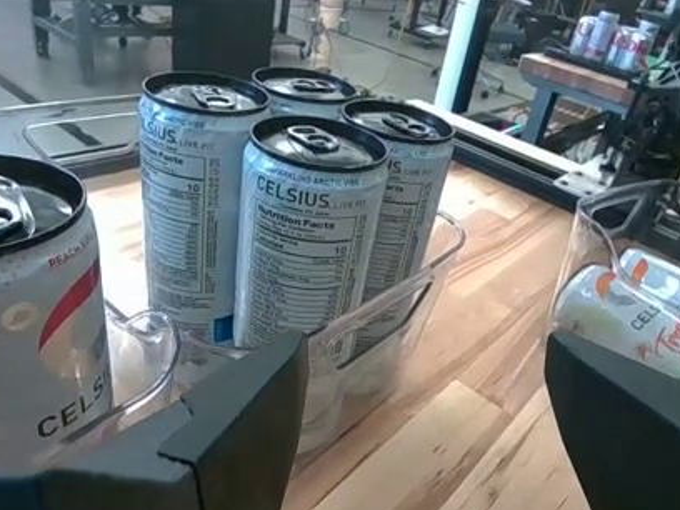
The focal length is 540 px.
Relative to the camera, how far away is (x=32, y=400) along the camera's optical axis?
14.5 centimetres

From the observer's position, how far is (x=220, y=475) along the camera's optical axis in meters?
0.066

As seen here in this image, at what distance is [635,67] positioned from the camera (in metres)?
1.536

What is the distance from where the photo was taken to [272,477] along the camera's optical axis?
3.36 inches

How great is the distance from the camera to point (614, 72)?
149.1cm

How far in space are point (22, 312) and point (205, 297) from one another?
5.35 inches

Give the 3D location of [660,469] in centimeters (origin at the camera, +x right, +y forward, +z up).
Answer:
(4.2, 6.6, -2.8)

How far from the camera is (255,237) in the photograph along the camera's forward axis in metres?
0.211

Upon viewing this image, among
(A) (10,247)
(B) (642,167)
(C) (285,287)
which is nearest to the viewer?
(A) (10,247)

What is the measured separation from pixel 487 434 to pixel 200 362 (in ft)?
0.540

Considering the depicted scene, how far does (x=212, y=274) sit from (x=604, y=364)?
0.202m

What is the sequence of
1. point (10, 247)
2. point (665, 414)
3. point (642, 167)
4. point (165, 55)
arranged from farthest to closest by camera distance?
point (165, 55), point (642, 167), point (10, 247), point (665, 414)

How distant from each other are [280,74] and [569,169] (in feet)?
1.646

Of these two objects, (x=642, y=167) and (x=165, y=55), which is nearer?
(x=642, y=167)

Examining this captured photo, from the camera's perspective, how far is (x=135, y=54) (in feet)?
12.301

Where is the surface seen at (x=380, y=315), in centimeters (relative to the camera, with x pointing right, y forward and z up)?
(1.9, 24.5, -2.8)

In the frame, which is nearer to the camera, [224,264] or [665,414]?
[665,414]

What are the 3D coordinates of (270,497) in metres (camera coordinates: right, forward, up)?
(-0.011, 0.085, -0.038)

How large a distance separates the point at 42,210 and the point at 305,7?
5.040m

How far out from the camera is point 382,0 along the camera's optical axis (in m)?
5.205

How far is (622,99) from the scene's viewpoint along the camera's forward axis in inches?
54.80

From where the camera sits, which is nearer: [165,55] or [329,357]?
[329,357]

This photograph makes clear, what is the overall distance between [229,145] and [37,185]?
0.086 m
